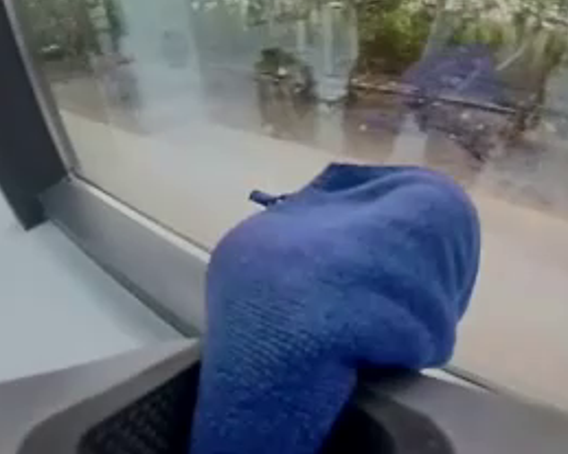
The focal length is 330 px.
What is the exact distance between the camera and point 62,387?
6.8 centimetres

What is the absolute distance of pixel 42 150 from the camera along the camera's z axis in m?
0.474

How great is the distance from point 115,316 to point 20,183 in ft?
1.008

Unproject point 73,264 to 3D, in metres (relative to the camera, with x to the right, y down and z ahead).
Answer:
(-0.328, 0.067, 0.463)

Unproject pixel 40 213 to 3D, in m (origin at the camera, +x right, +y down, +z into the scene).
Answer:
(-0.448, -0.012, 0.519)

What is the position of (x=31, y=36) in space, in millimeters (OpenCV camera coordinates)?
(-390, -288, 372)

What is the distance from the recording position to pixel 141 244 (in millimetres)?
421

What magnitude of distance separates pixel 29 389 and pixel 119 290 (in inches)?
16.07

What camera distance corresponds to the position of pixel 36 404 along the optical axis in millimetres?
59

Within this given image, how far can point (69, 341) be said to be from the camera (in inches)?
14.66

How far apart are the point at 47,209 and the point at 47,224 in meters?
0.048

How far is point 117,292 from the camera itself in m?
0.428

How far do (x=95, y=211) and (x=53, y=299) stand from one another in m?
0.147

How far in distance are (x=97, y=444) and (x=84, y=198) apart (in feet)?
1.727

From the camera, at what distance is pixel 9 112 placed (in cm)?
40.0

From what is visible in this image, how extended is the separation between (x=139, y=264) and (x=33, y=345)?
18.5 cm

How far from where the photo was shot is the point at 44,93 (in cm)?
43.3

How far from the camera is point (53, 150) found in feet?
1.606
